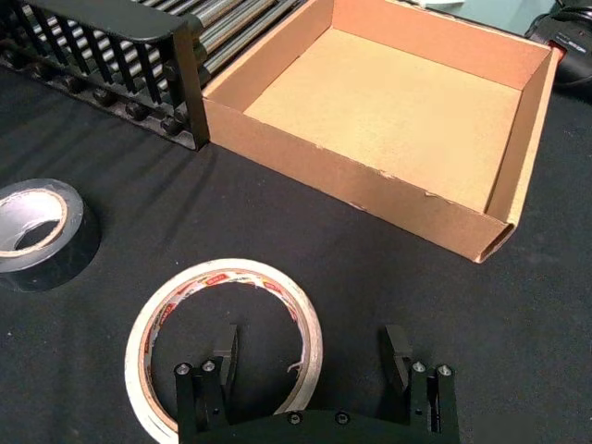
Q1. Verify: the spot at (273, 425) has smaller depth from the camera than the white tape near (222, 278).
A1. yes

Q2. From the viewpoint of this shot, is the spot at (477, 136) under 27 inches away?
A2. yes

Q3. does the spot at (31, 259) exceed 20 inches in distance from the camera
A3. no

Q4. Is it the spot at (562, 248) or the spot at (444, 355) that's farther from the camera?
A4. The spot at (562, 248) is more distant.

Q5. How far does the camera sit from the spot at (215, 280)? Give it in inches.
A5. It's 7.9 inches away.

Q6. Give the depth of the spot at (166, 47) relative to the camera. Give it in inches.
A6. Roughly 7.7 inches.

